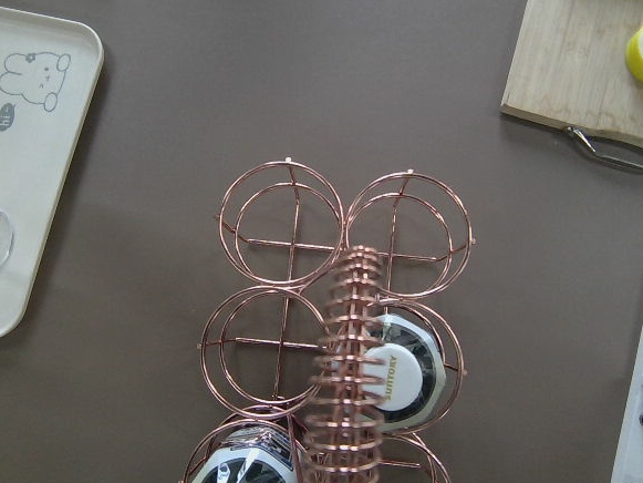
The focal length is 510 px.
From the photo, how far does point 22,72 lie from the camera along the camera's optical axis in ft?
1.62

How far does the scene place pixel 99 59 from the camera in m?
0.49

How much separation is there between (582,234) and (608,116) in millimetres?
109

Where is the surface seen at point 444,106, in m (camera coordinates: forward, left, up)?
(0.484, -0.115, 0.126)

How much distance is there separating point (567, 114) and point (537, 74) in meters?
0.05

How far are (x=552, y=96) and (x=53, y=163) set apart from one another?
0.46 meters

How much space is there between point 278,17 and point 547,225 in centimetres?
32.1

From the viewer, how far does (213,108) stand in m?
0.49

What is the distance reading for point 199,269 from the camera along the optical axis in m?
0.46

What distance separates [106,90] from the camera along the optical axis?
491 mm

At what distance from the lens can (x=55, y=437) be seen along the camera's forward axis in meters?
0.44

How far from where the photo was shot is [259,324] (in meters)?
0.46

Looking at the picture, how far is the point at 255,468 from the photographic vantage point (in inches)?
10.36

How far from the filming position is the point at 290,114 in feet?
1.59

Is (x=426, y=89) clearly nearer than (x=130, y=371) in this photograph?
No

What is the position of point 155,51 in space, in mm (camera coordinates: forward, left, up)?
(497, 160, 183)

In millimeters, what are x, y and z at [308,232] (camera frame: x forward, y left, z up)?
(467, 12, 9)

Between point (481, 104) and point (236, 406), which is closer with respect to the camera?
point (236, 406)

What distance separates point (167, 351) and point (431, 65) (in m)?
0.36

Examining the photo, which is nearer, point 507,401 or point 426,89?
point 507,401

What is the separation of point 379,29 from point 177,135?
218 mm
